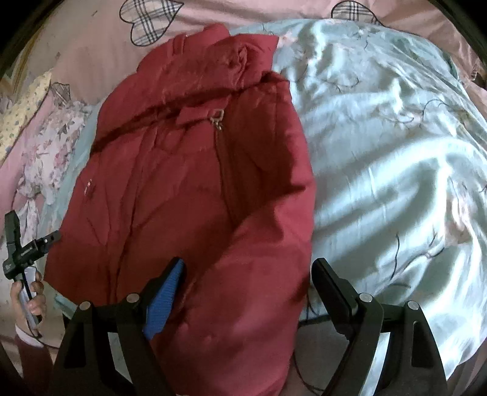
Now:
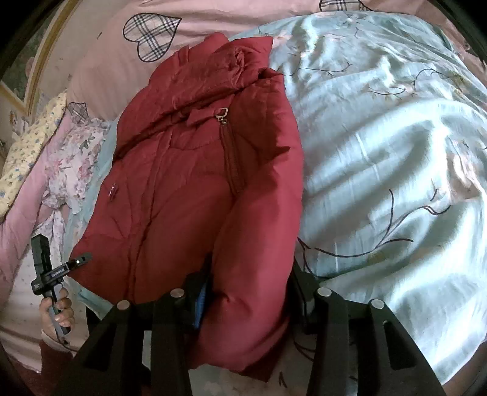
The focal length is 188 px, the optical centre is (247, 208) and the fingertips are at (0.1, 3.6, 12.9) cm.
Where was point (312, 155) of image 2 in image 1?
[319, 183]
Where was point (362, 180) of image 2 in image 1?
[370, 221]
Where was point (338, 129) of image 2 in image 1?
[347, 156]
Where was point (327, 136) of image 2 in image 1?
[336, 162]
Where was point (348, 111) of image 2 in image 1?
[357, 135]
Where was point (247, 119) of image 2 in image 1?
[248, 128]
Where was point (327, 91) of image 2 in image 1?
[336, 108]
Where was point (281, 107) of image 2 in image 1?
[293, 125]
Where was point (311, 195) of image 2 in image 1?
[317, 231]
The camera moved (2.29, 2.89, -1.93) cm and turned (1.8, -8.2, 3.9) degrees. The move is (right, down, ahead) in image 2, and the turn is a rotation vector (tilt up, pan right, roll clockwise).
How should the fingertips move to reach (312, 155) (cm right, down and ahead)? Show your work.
Same point in image 1: (319, 183)
Lens distortion: small
With the camera's turn undone = (319, 183) rotated by (-1.8, 8.2, -3.9) degrees = (350, 181)
Shift in x = 350 - 312 = 38 px
Pixels from centre = 350 - 247 = 103 px
Depth = (focal length × move right - pixels from centre × move ahead) / shift = (188 × 2.29 - 103 × (-1.93)) / 38 = (430.52 - (-198.79)) / 38 = 629.31 / 38 = 16.6 cm
Right of the camera ≈ 6.2 cm
Down from the camera ≈ -5.1 cm
From the fingertips = (right, down, depth) - fingertips = (6.2, -5.1, 16.6) - (0.1, 3.6, 12.9) = (6.1, -8.7, 3.7) cm
Would closing now pinch that exact spot? no
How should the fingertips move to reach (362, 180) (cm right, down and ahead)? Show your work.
Same point in image 1: (370, 221)
Lens distortion: too large to triangulate
Estimated depth ≈ 13.0 cm
Right of the camera ≈ 9.3 cm
Down from the camera ≈ -2.3 cm
From the fingertips = (right, down, depth) - fingertips = (9.3, -2.3, 13.0) - (0.1, 3.6, 12.9) = (9.2, -5.9, 0.1) cm
Would closing now pinch that exact spot? no
